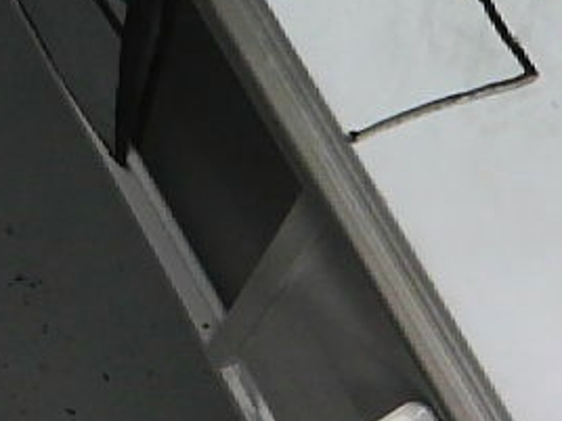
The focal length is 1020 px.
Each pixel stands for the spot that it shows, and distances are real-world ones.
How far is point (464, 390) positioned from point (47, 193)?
37.87 inches

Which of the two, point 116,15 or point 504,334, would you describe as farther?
point 116,15

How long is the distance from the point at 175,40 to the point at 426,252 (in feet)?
0.967

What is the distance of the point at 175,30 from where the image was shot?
59.2cm

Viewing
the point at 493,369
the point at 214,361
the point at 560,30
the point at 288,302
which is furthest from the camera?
the point at 214,361

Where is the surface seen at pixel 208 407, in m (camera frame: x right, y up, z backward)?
(-0.079, -0.220, -1.169)

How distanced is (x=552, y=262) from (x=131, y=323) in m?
0.912

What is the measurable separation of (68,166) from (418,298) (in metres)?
0.959

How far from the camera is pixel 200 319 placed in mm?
761

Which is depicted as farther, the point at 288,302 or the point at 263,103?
the point at 288,302

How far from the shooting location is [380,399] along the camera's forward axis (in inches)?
20.85

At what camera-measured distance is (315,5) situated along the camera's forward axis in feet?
1.189

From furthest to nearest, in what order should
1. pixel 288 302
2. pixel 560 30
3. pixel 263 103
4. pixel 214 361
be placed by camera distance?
pixel 214 361, pixel 288 302, pixel 263 103, pixel 560 30

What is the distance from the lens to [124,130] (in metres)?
0.721

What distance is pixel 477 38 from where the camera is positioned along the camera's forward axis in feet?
1.082

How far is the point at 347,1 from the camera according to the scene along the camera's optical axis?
0.356 meters

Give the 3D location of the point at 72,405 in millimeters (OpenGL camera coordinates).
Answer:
(-221, -210, -1146)

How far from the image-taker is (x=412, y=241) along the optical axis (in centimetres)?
35.0

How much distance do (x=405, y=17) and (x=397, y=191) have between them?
5.9 cm

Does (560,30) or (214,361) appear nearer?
(560,30)

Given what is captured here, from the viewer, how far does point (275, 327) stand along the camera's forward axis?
0.618 meters

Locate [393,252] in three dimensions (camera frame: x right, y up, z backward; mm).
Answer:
(38, -14, -352)

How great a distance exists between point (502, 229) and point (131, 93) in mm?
388
